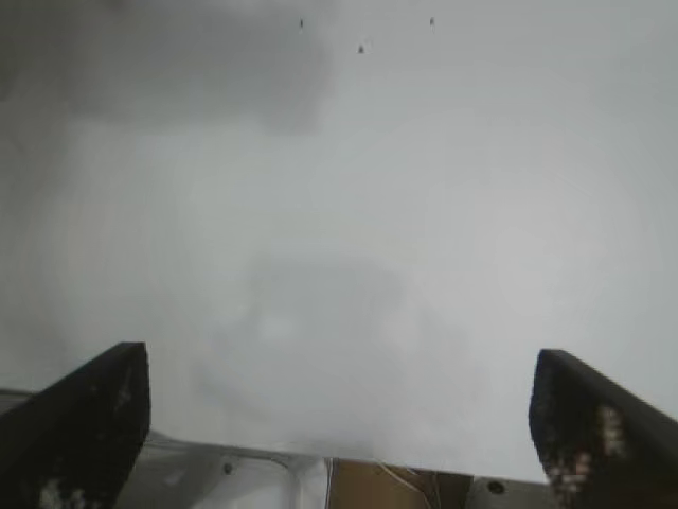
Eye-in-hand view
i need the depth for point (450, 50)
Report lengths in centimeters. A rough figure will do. roughly 31 centimeters
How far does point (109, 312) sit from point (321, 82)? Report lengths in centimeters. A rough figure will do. roughly 19 centimeters
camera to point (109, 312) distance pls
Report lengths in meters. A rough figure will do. roughly 0.33 meters
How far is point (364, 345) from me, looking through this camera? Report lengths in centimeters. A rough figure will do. roughly 32 centimeters
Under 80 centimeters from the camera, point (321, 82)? yep
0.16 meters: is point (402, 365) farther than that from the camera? yep
